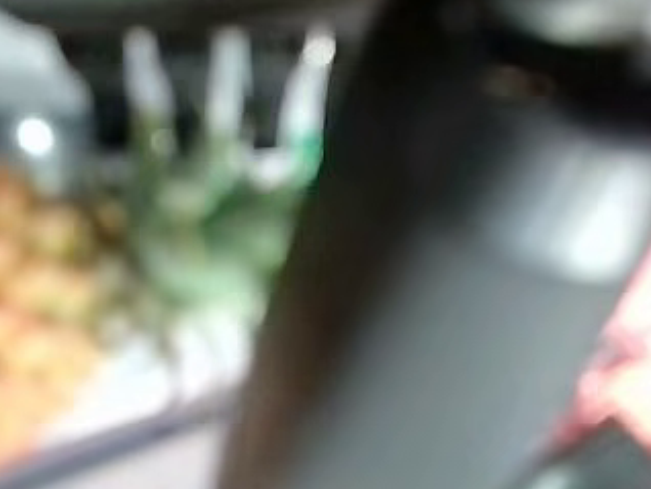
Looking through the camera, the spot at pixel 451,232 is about 8.5 cm away.
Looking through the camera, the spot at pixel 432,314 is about 9.2 cm away.
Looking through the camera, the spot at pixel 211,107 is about 14.9 cm away.
